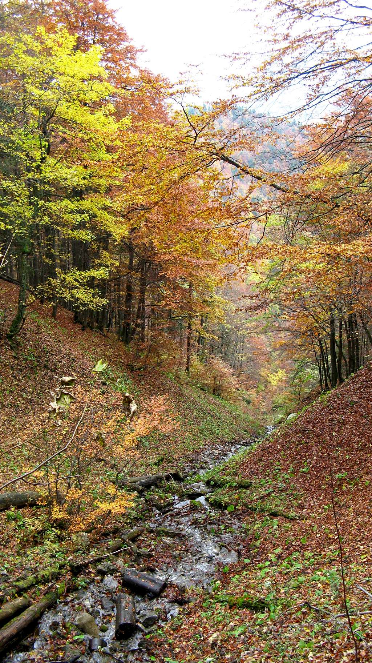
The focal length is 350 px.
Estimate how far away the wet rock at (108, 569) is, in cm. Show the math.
Edges: (96, 571), (117, 568)
Actual size ≈ 39.1 cm
Size in the image = √((117 − 96)² + (571 − 568)²) = 21 px
Depth = focal length × actual size / size in the image = 350 × 39.1 / 21 = 651.7 cm
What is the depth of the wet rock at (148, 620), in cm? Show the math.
Edges: (137, 617), (158, 617)
Actual size ≈ 32.9 cm
Size in the image = 158 − 137 = 21 px
Depth = focal length × actual size / size in the image = 350 × 32.9 / 21 = 548.3 cm
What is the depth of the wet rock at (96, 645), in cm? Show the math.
Edges: (88, 644), (106, 644)
Actual size ≈ 25.4 cm
Size in the image = 106 − 88 = 18 px
Depth = focal length × actual size / size in the image = 350 × 25.4 / 18 = 493.9 cm
